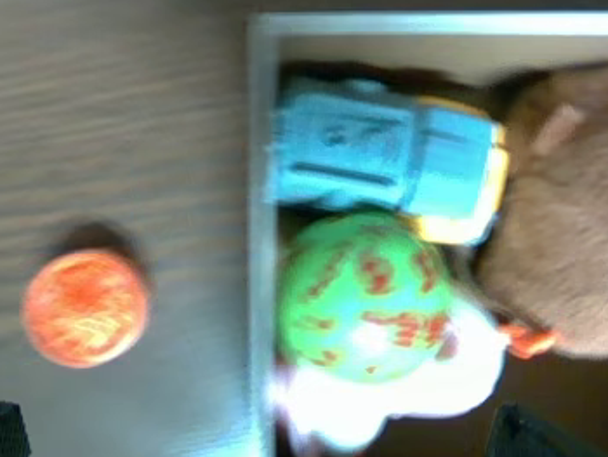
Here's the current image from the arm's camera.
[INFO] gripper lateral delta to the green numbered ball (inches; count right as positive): 1.6
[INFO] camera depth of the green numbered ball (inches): 7.4
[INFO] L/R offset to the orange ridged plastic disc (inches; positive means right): -2.8
